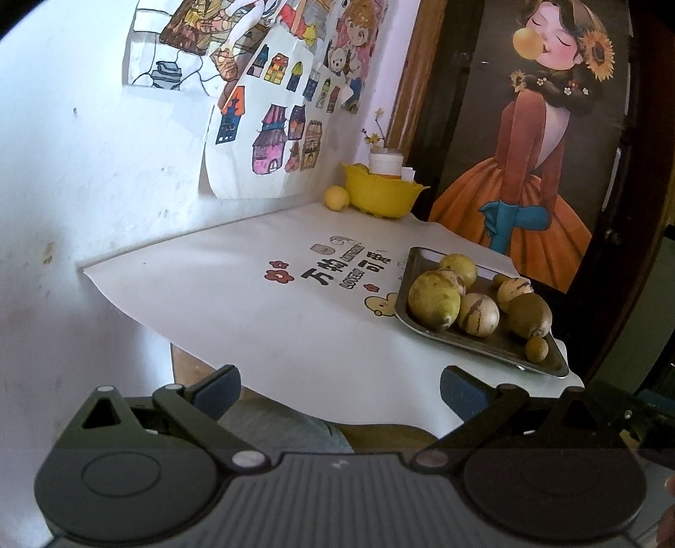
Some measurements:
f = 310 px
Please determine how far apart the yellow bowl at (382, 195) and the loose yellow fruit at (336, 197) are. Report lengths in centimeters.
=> They're about 10.4 centimeters apart.
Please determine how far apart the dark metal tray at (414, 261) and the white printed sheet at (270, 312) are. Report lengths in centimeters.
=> They're about 25.9 centimeters apart.
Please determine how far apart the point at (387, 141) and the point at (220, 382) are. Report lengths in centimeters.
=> They're about 82.7 centimeters apart.
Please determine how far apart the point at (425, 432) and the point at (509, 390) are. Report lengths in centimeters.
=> They're about 9.2 centimeters apart.
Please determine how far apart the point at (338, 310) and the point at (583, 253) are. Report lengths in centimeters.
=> They're about 105.0 centimeters apart.
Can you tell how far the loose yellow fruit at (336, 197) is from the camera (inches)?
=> About 25.6 inches from the camera.
